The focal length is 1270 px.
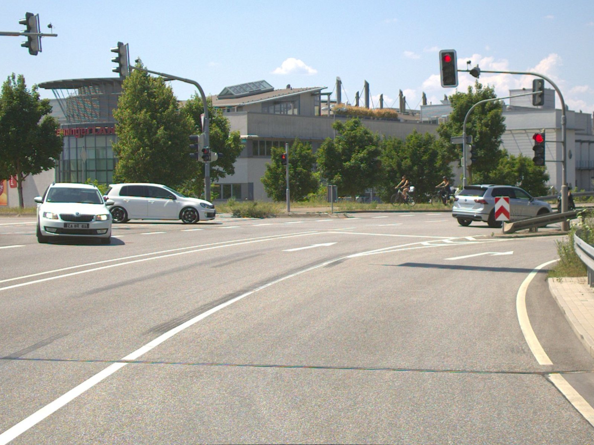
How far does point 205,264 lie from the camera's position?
25.0 meters

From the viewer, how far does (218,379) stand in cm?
1055

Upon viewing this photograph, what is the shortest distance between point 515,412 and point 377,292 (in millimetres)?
10401

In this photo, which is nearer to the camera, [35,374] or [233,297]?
[35,374]

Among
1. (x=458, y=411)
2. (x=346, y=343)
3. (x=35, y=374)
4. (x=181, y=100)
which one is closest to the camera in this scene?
(x=458, y=411)

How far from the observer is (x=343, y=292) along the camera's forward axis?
19.7 m

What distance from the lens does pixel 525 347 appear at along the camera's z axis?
42.5 feet

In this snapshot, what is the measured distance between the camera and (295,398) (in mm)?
9803

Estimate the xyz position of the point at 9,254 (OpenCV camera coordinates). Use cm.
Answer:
(-598, 67, 2645)

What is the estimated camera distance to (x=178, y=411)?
9062mm

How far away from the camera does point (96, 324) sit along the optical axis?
1452 centimetres

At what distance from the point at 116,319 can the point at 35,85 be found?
62192 mm

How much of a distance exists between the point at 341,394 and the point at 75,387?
210cm

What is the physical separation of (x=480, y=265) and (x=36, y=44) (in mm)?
20128

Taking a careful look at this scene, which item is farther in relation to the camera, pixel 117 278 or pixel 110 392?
pixel 117 278

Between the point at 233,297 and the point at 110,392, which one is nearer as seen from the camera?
the point at 110,392

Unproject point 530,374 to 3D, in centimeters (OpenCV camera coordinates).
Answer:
(208, 134, 1132)

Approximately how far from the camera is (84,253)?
27322 mm

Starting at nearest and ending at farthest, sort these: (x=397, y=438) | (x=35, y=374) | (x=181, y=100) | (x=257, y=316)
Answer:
1. (x=397, y=438)
2. (x=35, y=374)
3. (x=257, y=316)
4. (x=181, y=100)

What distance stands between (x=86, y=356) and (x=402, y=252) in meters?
20.2

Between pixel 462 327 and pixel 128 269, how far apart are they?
9692 millimetres

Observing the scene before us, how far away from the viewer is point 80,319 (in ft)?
49.3

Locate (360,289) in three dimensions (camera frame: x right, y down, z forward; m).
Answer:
(1.01, 1.06, 20.28)
